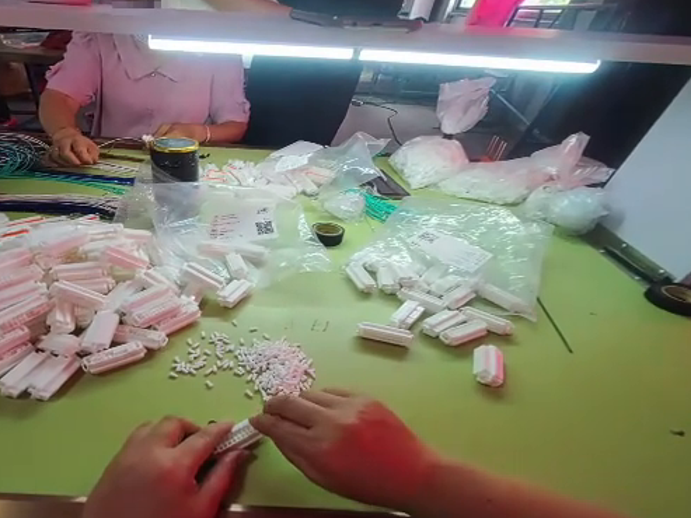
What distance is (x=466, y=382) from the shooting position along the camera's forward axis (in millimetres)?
475

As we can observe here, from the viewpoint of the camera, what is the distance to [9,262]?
39.2cm

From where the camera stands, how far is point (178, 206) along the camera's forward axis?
1.806 ft

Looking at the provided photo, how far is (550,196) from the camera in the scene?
83.8 centimetres

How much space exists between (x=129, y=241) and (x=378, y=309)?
0.31 metres

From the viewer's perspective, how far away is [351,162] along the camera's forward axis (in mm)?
743

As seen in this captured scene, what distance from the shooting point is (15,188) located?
662 mm

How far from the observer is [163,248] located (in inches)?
20.69

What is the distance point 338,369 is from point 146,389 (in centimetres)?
18.6

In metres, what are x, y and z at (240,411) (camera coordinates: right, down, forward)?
(-0.093, 0.177, 0.387)

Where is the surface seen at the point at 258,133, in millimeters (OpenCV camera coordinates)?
(-227, -427, 1157)

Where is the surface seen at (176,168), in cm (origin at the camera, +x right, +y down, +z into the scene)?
(-22.3, -16.0, 57.1)

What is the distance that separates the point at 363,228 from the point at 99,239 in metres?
0.40

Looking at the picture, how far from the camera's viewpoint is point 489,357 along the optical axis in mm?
496

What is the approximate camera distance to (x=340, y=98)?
121.5 cm
